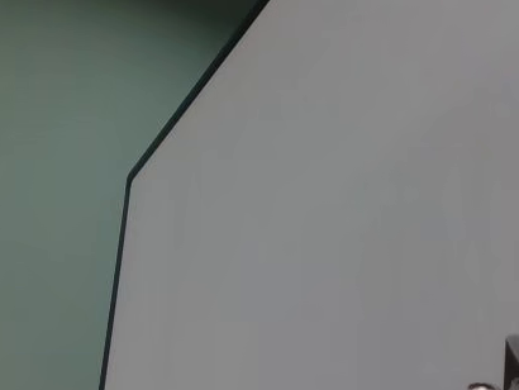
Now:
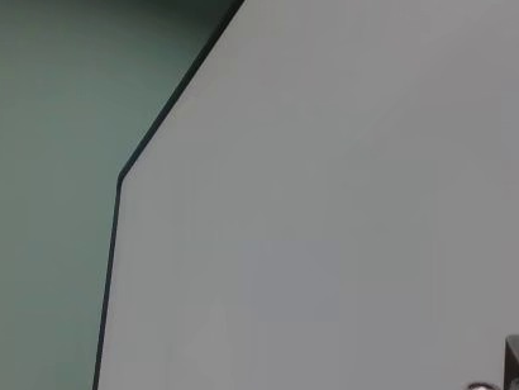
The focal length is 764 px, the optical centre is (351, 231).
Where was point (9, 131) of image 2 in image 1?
[14, 125]
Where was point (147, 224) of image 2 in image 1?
[156, 226]
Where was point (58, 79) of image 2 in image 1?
[64, 74]
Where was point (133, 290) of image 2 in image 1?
[142, 291]
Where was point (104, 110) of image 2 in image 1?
[109, 106]
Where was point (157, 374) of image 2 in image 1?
[166, 376]
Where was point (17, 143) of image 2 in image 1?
[22, 138]
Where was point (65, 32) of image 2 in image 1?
[71, 27]
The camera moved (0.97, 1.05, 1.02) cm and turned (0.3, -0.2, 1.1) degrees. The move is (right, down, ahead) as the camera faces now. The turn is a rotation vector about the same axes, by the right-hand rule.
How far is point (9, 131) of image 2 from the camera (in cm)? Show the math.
Same point in image 1: (14, 125)
Lens distortion: small
Without the rotation = (14, 125) rotated by (-0.3, 0.2, -1.1) degrees = (15, 136)
Disparity in x = 15 - 9 = 6 px, too small to triangulate
Depth ≈ 173.2 cm
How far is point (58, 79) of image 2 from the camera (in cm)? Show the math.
Same point in image 1: (64, 74)
Lens distortion: small
Without the rotation = (64, 74) rotated by (-0.3, 0.2, -1.1) degrees = (64, 84)
Disparity in x = 64 - 58 = 6 px, too small to triangulate
Depth ≈ 189.6 cm
